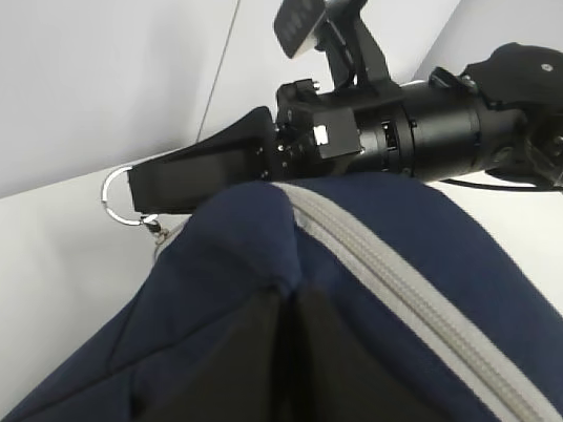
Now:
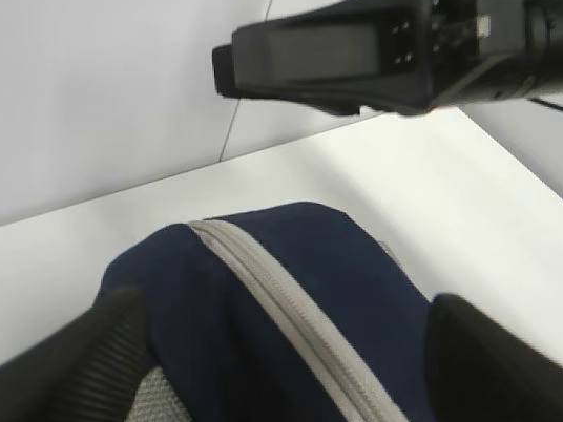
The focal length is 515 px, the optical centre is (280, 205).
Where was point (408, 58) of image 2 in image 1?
moved
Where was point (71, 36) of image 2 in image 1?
[27, 4]
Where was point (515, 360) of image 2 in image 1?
on the gripper
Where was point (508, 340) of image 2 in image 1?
on the gripper
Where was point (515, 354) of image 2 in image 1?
on the gripper
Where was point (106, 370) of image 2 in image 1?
on the gripper
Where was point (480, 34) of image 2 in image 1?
moved
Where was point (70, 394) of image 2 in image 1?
on the gripper
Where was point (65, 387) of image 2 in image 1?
on the gripper
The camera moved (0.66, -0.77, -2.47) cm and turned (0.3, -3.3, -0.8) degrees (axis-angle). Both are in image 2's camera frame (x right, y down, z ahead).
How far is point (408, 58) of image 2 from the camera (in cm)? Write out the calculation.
In image 1: it moved, so can't triangulate
Depth ~ 20.6 cm
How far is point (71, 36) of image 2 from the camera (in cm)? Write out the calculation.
In image 1: (27, 4)
Lens distortion: small
With the camera's turn undone = (27, 4) rotated by (-0.3, 3.3, 0.8) degrees = (66, 9)
Parallax in y = 9 - 36 = -27 px
Pixels from centre = 9 - 205 = -196 px
Depth = (focal length * move down - pixels from centre * move ahead) / parallax = (515 * (-0.77) - (-196) * (-2.47)) / (-27) = (-396.55 - 484.12) / (-27) = -880.67 / (-27) = 32.6 cm
